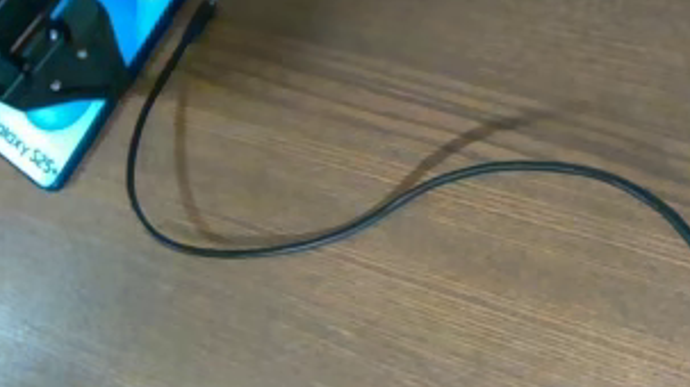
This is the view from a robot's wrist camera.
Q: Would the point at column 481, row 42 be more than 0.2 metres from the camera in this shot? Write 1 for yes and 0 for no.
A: 1
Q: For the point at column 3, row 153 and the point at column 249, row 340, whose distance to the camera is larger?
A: point at column 3, row 153
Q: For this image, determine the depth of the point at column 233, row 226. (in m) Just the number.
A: 0.402
